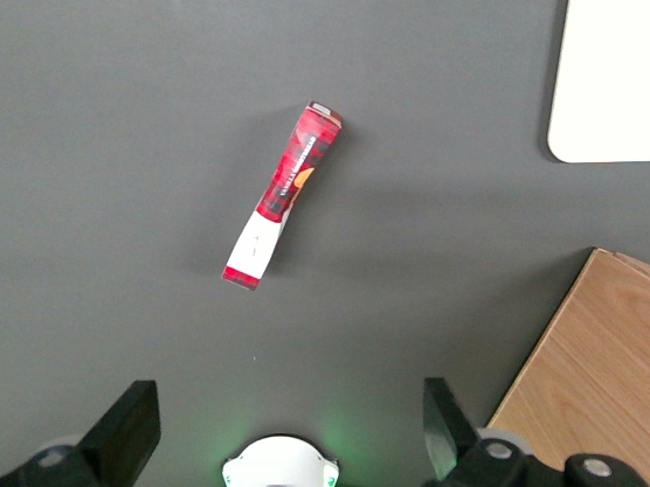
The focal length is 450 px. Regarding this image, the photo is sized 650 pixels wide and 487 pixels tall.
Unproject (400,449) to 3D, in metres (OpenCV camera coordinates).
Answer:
(0.121, 0.329, 0.729)

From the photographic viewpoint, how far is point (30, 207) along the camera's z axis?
0.573 m

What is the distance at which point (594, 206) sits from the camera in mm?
589

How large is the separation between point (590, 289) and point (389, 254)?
262 millimetres

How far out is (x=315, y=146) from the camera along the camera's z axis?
0.460 meters

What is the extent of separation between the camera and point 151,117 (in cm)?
53.7

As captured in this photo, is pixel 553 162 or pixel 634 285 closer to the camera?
pixel 634 285

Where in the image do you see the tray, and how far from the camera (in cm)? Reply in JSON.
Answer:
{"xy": [628, 55], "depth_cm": 51.6}

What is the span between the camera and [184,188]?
56.9 centimetres

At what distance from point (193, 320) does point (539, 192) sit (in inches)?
19.49

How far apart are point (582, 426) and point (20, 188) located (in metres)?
0.734

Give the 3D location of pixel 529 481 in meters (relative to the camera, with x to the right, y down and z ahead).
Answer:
(0.044, 0.052, 0.099)

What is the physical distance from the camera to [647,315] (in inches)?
19.26

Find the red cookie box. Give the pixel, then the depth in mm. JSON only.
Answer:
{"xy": [281, 195], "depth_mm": 479}

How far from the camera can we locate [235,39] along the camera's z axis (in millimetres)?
508

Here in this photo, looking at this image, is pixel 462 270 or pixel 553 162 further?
pixel 462 270

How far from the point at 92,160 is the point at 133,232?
4.03 inches

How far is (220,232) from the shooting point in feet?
1.940

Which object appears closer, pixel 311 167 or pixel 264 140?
pixel 311 167
